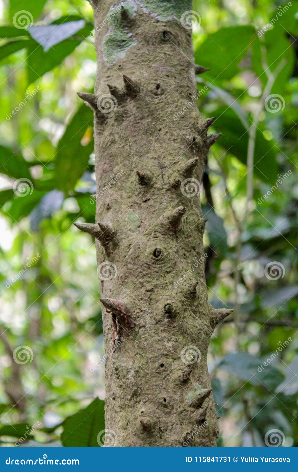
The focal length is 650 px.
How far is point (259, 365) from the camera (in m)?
0.803
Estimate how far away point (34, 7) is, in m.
0.807
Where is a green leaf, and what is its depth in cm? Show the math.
Location: (73, 150)
Endpoints: (63, 188), (85, 105)
Span in the image = √((85 − 63)² + (188 − 105)²) = 86 px
Actual span ≈ 11.0 cm
Depth = focal length × actual span / span in the image = 650 × 11.0 / 86 = 83.1 cm
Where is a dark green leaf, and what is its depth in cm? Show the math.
Location: (84, 426)
Endpoints: (67, 446), (104, 402)
Span in the image = √((104 − 67)² + (446 − 402)²) = 57 px
Actual span ≈ 6.0 cm
Depth = focal length × actual span / span in the image = 650 × 6.0 / 57 = 68.4 cm
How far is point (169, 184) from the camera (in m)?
0.540
